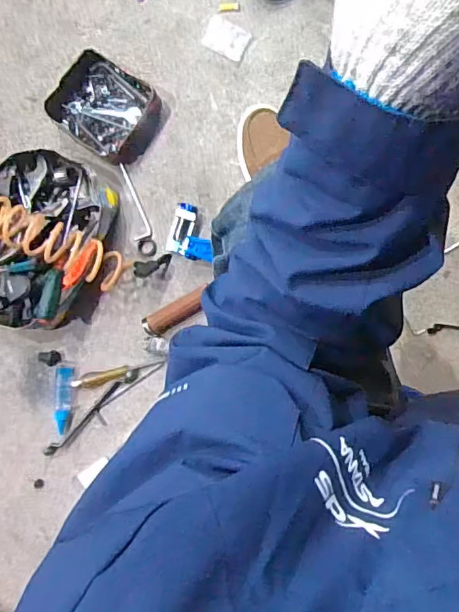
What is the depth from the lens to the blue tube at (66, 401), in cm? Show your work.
Edge pixels: (65, 364), (63, 437)
Actual size across the view ≈ 13.8 cm
Apparent size = √((65 − 63)² + (437 − 364)²) = 73 px
Focal length ≈ 500 px
Depth = focal length × actual size ÷ apparent size = 500 × 13.8 ÷ 73 = 94.5 cm
